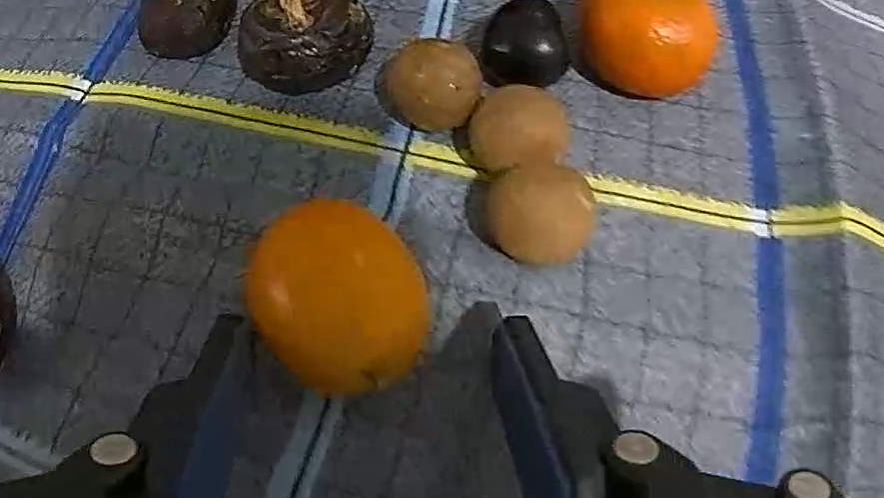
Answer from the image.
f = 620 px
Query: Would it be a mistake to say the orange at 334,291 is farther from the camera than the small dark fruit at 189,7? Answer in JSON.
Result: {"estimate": "yes"}
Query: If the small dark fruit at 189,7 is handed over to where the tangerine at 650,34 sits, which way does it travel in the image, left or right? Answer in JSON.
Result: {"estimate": "right"}
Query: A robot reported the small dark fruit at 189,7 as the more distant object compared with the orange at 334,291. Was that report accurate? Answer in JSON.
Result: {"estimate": "yes"}
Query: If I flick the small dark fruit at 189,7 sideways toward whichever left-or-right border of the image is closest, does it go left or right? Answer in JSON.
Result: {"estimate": "left"}
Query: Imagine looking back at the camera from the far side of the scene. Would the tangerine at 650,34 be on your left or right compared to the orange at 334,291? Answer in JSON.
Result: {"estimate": "left"}
